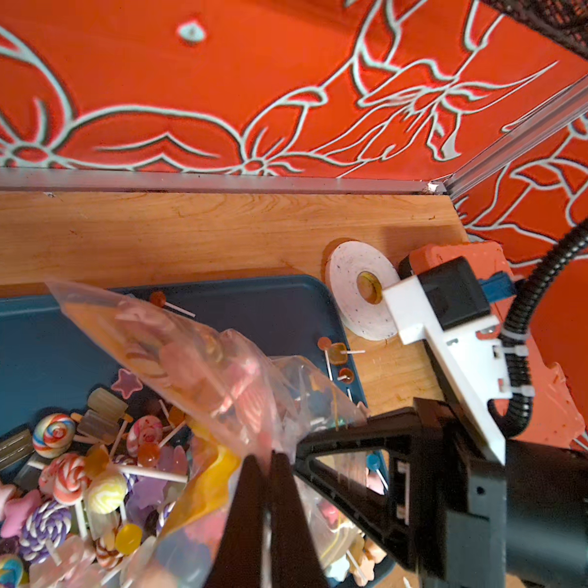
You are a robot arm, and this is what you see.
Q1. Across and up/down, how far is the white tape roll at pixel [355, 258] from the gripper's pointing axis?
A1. 120 millimetres right and 74 millimetres down

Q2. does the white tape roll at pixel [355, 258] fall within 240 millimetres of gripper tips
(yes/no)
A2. no

